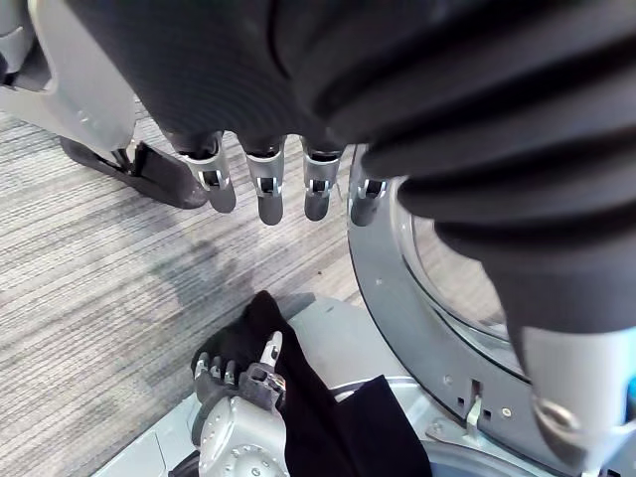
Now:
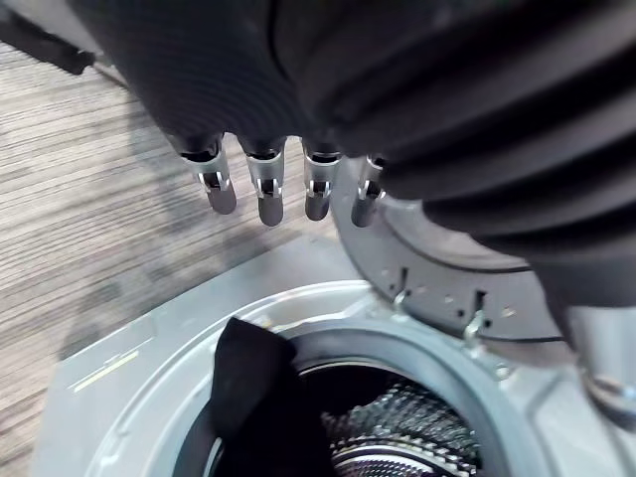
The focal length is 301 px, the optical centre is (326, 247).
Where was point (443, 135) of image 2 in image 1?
on the gripper
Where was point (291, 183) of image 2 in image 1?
[302, 247]
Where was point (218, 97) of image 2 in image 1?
on the gripper
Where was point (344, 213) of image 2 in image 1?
[374, 290]
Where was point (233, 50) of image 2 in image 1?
on the gripper
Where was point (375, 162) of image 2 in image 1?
on the gripper
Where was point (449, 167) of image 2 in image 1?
on the gripper
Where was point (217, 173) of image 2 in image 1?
on the gripper
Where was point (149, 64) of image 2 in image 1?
on the gripper
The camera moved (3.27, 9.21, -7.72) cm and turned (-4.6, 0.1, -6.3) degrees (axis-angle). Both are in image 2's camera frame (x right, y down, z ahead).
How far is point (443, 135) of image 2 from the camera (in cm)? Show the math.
Match in image 1: it moves with the camera, so can't triangulate
Estimated depth ≈ 6.0 cm
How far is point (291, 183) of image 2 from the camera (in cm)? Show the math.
Match in image 1: (302, 247)
Lens distortion: small
Corrected for the turn = (302, 247) rotated by (4.6, -0.1, 6.3) degrees = (303, 220)
Parallax in y = 220 - 183 = 37 px
Pixels from centre = 220 - 247 = -27 px
Depth = (focal length × move down - pixels from centre × move ahead) / parallax = (301 × 9.21 - (-27) × (-7.72)) / 37 = (2772.21 - 208.44) / 37 = 2563.77 / 37 = 69.3 cm
